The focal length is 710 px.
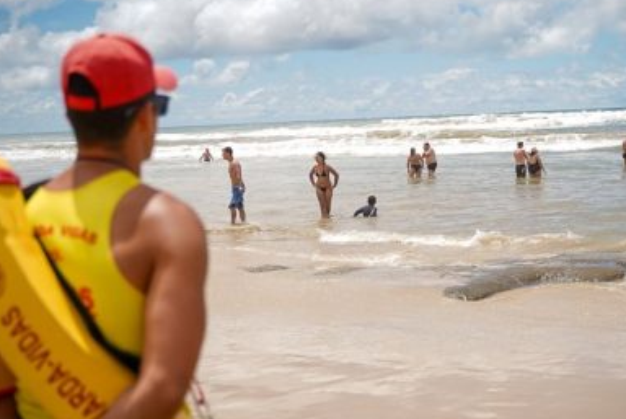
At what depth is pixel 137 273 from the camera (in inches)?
61.9

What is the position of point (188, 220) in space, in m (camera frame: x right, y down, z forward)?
(-0.27, 0.03, 1.57)

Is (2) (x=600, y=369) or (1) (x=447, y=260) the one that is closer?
(2) (x=600, y=369)

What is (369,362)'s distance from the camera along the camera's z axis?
5416 millimetres

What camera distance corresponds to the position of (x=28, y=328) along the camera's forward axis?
1612 mm

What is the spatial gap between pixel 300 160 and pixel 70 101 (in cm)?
3747

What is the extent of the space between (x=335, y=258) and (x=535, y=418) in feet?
23.0

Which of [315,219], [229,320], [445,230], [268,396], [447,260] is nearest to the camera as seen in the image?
[268,396]

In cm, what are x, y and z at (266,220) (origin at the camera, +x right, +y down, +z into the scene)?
(-108, 27, 1686)

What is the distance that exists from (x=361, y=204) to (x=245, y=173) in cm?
1339

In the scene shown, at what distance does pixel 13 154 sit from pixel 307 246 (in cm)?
5093

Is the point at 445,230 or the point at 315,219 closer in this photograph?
the point at 445,230

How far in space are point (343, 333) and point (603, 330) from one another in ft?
7.67

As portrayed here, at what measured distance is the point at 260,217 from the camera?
17.6 meters

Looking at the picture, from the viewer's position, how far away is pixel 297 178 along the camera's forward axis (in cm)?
2800

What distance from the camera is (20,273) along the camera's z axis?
1.60 meters

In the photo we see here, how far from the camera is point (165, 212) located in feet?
5.15

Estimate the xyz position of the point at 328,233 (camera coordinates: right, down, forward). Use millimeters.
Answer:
(314, 485, 13971)

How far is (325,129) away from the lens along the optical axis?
7950 cm

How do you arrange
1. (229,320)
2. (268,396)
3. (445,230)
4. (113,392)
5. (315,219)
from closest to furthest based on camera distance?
(113,392) < (268,396) < (229,320) < (445,230) < (315,219)

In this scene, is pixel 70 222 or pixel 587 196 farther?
pixel 587 196

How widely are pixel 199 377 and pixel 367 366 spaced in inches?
49.0

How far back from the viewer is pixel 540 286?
319 inches
